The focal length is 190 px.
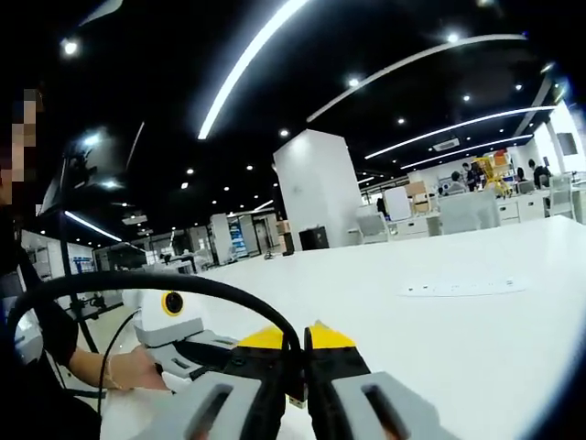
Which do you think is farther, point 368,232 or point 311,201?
point 311,201

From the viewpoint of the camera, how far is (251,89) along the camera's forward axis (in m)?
2.141

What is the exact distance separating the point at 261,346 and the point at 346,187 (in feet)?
11.159

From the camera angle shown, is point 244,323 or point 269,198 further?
point 269,198

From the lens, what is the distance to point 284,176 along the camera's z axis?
348.2 centimetres

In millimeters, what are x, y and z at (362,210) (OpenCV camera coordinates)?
(922, -323, 2568)

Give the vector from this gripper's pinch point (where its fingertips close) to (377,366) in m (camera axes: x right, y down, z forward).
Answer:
(0.087, 0.103, 0.049)

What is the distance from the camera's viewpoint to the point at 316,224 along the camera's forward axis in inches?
122.04

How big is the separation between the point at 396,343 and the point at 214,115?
2.534m

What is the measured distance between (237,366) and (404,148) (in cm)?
603.1

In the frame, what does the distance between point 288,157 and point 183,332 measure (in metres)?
3.463

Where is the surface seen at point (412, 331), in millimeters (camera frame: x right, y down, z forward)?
(169, 141, 217)

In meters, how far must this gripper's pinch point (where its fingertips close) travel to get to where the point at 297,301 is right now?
0.369

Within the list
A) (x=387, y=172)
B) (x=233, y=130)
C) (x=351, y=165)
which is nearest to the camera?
(x=233, y=130)

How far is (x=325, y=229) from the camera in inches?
115.79

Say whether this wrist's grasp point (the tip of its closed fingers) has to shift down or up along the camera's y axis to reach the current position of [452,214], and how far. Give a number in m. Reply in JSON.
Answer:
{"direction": "up", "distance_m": 0.189}

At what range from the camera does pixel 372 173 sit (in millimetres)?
5141

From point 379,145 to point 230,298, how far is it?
569.0 cm

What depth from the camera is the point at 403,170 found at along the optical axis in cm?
494.2

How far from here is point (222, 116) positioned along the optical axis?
2.567 metres

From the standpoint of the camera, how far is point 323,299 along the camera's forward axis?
448 mm

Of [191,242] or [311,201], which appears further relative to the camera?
[191,242]

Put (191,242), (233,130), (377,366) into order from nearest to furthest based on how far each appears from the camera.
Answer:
(377,366) < (233,130) < (191,242)

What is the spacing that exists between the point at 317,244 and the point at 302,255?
1476mm

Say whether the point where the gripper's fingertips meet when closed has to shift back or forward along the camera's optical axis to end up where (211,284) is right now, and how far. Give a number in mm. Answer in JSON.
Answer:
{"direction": "back", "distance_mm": 47}

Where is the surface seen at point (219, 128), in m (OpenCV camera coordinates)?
(-1.335, -1.834, 2.841)

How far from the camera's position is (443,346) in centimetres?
15.5
